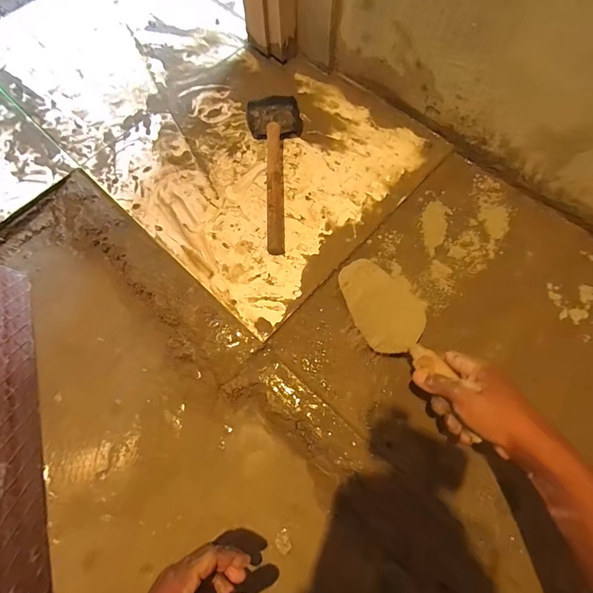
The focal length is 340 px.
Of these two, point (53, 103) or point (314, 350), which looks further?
point (53, 103)

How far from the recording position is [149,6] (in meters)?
0.781

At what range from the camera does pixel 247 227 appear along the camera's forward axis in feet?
1.940

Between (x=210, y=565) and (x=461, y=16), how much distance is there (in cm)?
76.1

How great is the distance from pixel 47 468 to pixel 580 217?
3.012 feet

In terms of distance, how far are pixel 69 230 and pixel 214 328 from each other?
0.359m

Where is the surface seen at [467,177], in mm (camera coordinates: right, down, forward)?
(313, -217, 619)

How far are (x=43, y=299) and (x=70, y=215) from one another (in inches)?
6.40

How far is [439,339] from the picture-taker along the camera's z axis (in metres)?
0.519

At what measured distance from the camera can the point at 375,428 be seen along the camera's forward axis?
0.486 meters

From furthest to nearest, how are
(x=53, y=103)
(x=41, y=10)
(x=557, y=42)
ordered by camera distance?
(x=41, y=10)
(x=53, y=103)
(x=557, y=42)

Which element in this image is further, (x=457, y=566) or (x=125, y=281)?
(x=125, y=281)

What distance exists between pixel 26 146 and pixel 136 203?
0.263 meters

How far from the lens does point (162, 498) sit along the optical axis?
1.613ft

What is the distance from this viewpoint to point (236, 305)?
547 millimetres

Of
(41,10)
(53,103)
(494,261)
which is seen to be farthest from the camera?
(41,10)

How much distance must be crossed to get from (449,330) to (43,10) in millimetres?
1133

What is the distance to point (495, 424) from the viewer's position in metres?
0.326

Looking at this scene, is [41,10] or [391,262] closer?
[391,262]

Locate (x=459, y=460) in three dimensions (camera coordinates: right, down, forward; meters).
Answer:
(0.222, 0.223, 0.462)

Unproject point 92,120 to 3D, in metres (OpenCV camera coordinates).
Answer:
(-0.407, -0.351, 0.676)

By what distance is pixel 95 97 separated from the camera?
0.696m

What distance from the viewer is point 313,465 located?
488 millimetres
